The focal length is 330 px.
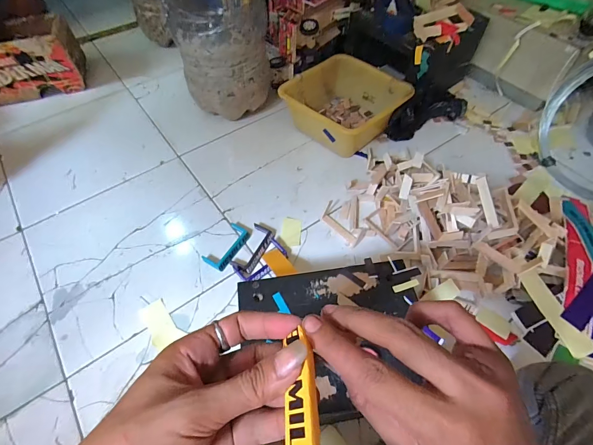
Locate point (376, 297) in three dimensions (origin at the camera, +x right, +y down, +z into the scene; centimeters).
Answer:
(12.5, 11.6, 51.8)

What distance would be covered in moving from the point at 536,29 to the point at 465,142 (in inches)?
11.64

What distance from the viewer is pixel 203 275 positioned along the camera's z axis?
0.69 m

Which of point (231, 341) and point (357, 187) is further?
point (357, 187)

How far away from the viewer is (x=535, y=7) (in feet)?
2.88

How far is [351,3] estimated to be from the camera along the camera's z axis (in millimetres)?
918

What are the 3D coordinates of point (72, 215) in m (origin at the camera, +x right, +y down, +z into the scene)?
(-0.521, -0.016, 0.776)

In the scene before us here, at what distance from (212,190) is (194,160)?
4.61 inches

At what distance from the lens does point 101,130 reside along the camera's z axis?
951mm

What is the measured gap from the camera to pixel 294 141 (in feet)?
2.98

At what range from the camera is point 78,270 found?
0.70 m

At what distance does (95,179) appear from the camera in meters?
0.84

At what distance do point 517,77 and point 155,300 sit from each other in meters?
1.02

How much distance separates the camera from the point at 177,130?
926 millimetres

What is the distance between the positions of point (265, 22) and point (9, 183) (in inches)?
29.55

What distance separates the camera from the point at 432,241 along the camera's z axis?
2.157ft

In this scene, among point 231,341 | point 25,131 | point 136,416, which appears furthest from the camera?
point 25,131

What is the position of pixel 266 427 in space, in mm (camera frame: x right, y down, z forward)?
(-18, 119, 194)

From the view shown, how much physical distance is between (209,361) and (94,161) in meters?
0.85

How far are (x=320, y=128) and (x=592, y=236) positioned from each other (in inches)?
24.42

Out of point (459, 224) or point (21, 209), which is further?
point (21, 209)

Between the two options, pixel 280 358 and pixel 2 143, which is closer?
pixel 280 358

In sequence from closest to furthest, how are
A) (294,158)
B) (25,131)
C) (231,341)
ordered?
(231,341)
(294,158)
(25,131)
